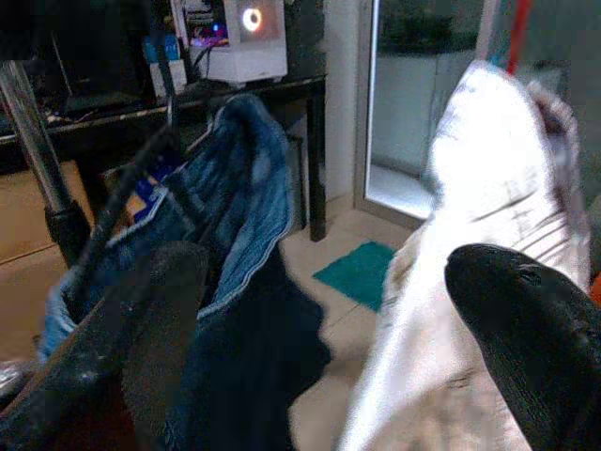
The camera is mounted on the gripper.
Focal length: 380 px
**Question:** is the spot at pixel (106, 27) behind the spot at pixel (512, 264) depth-wise
**Answer:** yes

**Question:** The spot at pixel (190, 323) is how far from the spot at pixel (569, 313)?
**Answer:** approx 7.9 cm

**Question:** What's the spatial distance between the spot at pixel (106, 27) and the spot at pixel (512, 264)?
**Answer:** Roughly 112.0 cm in a straight line.

**Question:** What distance separates the spot at pixel (122, 315) from the camera?
**Answer:** Looks like 6.4 cm.

**Question:** What's the distance to the spot at pixel (567, 310) from the camera position?
**Answer:** 6.6 cm, roughly.

**Question:** Determine the additional camera distance of the spot at pixel (190, 323) over the spot at pixel (581, 307).
**Answer:** 2.5 cm.

**Question:** From where this photo was taken, how far away is the spot at pixel (569, 313)?
**Answer:** Approximately 6.6 cm.

**Question:** Could you tell me how far apart the spot at pixel (581, 307) and the spot at pixel (122, 315) really are?
**Answer:** 8.1 cm

